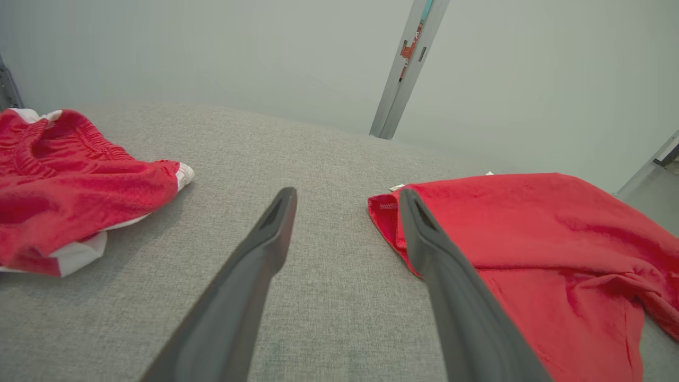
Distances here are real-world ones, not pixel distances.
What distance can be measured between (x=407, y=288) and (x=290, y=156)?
0.20 m

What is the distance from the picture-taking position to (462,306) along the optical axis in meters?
0.06

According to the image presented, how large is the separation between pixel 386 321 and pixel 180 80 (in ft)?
2.44

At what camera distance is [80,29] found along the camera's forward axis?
1.887ft

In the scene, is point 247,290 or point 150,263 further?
point 150,263

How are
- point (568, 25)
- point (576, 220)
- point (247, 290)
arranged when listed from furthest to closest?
point (568, 25) → point (576, 220) → point (247, 290)

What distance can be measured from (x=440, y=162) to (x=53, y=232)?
43.7cm

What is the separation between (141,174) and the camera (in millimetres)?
174

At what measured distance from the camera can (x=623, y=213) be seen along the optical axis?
334 mm

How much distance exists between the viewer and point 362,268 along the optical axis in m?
0.21

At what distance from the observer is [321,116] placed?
731 mm

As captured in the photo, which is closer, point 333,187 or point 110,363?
point 110,363

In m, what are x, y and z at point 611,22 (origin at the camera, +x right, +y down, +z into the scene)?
(0.698, -0.410, 0.614)

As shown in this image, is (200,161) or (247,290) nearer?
(247,290)

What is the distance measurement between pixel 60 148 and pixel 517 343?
1.203 ft

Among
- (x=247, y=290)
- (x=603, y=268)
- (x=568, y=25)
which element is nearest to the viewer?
(x=247, y=290)

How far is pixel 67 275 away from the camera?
6.19 inches

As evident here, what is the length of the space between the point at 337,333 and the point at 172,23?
0.73m

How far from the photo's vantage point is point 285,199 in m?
0.10

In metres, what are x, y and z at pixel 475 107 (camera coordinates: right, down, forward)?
(0.393, -0.213, 0.737)

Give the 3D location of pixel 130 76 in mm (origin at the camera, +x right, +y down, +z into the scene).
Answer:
(-533, -270, 644)

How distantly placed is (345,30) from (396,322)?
628 millimetres

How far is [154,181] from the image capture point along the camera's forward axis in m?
0.18
